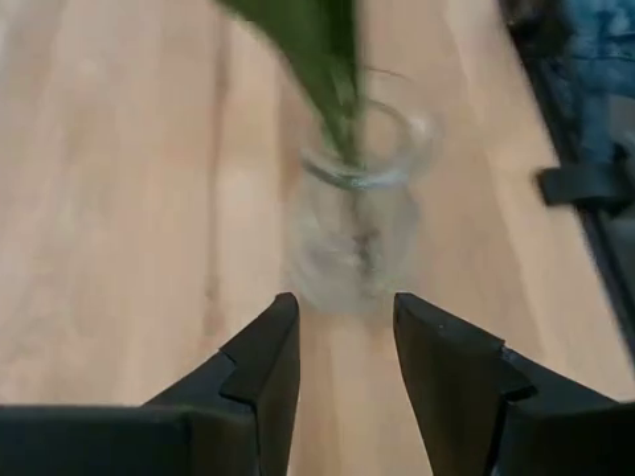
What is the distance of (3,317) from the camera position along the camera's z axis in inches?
10.03

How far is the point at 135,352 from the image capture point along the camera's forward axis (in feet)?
0.802

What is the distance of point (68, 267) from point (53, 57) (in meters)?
0.202

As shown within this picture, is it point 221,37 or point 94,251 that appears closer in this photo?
point 94,251

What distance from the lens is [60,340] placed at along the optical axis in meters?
0.248

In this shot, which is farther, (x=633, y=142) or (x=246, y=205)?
(x=633, y=142)

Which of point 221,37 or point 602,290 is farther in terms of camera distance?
point 221,37

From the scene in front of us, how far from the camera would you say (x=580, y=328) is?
0.246 metres

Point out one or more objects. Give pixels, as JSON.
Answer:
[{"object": "glass", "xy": [356, 232]}]

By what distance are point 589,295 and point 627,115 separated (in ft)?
3.552

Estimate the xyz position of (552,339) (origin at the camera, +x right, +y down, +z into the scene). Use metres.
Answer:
(0.132, 0.057, 0.244)

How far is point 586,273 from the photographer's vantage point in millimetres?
260

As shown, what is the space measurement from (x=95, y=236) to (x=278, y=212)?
12.2 cm

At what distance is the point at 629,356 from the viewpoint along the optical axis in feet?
0.784

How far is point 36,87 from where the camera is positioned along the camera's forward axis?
13.33 inches

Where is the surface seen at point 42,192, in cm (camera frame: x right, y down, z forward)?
(-19.3, -3.2, 29.4)

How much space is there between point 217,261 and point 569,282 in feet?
0.700

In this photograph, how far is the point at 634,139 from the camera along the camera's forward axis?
1.065 metres
